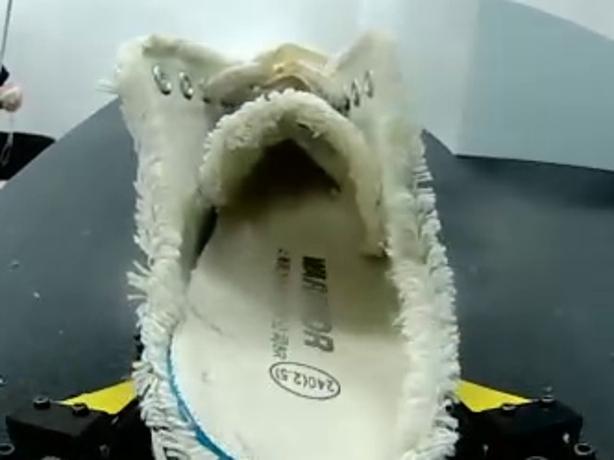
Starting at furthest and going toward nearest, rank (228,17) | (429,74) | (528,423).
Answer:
(228,17) → (429,74) → (528,423)

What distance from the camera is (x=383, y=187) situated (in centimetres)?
9.7

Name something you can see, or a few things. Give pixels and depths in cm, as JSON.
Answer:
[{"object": "tongue", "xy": [280, 126], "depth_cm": 11.3}, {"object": "insole", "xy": [280, 361], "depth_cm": 8.8}]

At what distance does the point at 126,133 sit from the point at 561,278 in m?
0.362

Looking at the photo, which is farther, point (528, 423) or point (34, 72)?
point (34, 72)

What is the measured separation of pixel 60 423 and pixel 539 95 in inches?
14.67

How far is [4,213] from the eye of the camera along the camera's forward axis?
0.207 m

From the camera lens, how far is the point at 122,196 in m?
0.228

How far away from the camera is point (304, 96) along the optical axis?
4.32 inches

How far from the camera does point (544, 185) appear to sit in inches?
10.95

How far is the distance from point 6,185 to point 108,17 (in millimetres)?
1393

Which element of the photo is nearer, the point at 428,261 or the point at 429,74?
the point at 428,261

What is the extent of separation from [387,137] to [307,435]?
7.2 cm

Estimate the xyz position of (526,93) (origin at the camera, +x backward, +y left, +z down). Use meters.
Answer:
(-0.282, -0.188, -0.118)

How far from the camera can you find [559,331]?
0.143 m

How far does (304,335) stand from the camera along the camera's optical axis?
0.337ft

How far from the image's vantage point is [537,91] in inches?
11.09

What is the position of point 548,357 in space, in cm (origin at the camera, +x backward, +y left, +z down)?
(-13.2, -9.9, 5.1)
